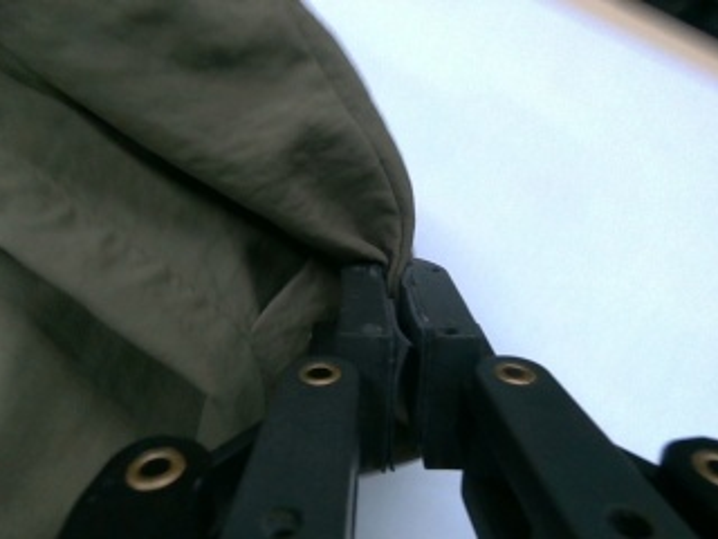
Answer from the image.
Subtracting the depth of point (548, 427) from that of point (28, 124) gives 7.8 centimeters.
From the viewpoint of this photo, point (21, 212) is 12.1 centimeters away.
The vector from point (21, 212) to point (528, 499) has a length of 13.0 centimeters.
A straight line from point (472, 149) to point (366, 385) would be 19.9 centimeters long.
The z-distance from the camera to point (366, 385) is 7.9 centimeters.
Point (472, 149) appears at a camera distance of 25.2 centimeters.
